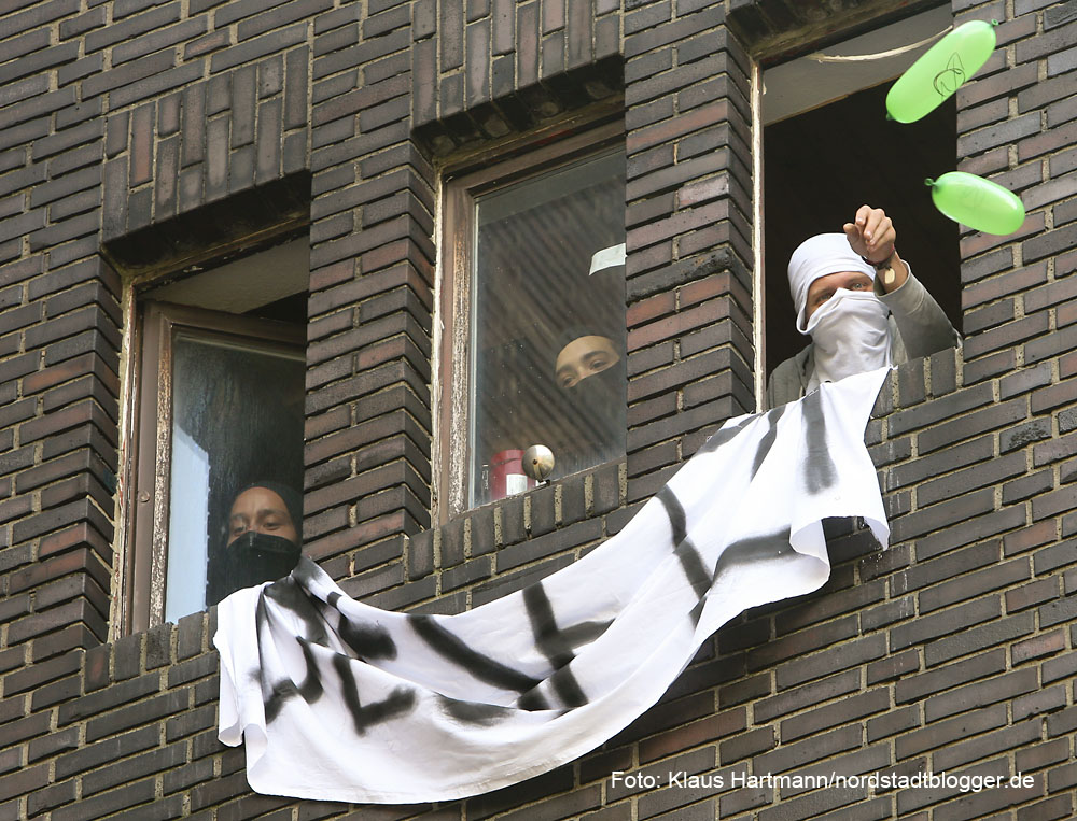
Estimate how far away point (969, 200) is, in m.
16.127
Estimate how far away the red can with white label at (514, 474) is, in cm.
1876.6
